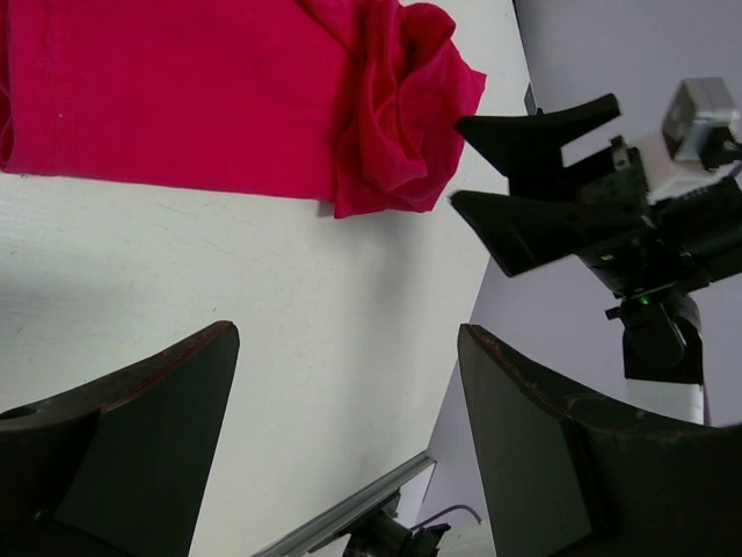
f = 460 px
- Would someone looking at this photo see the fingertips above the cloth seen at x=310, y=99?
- No.
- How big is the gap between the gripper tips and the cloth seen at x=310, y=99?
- It's 21.4 cm.
